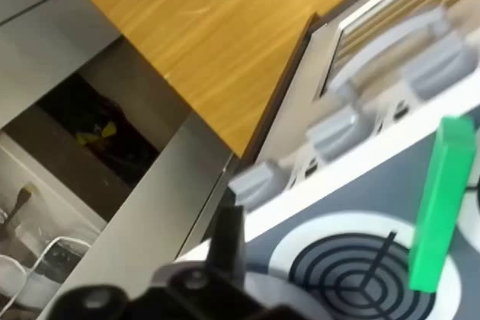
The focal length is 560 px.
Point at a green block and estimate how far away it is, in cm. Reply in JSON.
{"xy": [441, 209], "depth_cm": 27.2}
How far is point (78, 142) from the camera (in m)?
1.04
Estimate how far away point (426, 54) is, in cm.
31.2
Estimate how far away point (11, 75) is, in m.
0.80
